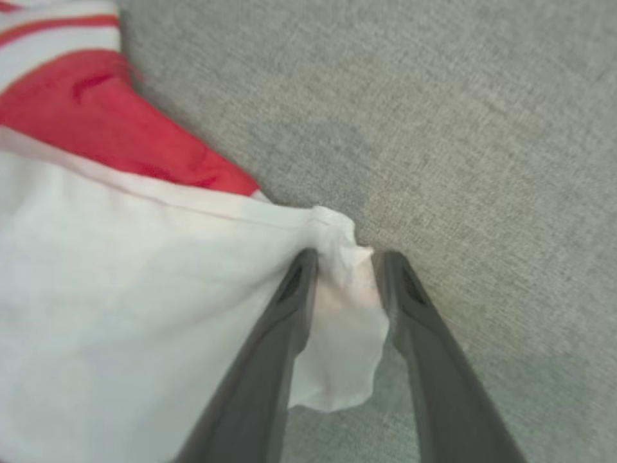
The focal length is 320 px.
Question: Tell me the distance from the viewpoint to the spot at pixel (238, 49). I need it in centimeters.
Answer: Roughly 9.4 cm

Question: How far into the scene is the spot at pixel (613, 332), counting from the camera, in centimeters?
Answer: Roughly 9.2 cm

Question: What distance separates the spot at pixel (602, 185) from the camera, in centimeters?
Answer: Roughly 9.0 cm

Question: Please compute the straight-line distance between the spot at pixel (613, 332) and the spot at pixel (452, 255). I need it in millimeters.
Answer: Roughly 61 mm

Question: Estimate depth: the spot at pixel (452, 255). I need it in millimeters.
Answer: Roughly 94 mm

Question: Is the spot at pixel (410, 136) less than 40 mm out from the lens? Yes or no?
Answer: No

